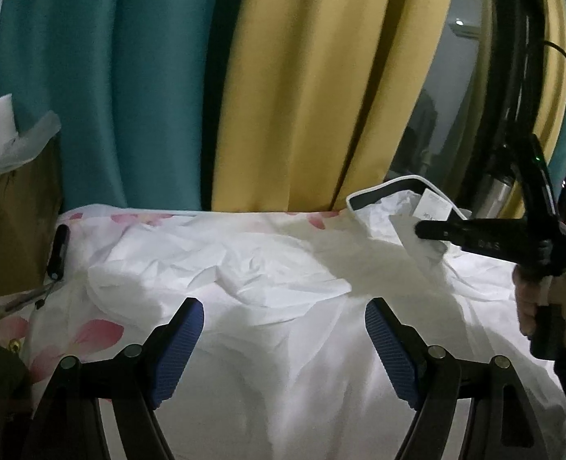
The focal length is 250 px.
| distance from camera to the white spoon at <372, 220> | Not in frame. |
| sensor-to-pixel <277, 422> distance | 15.6 cm. |
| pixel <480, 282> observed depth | 33.0 cm. |
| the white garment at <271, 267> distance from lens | 30.4 cm. |
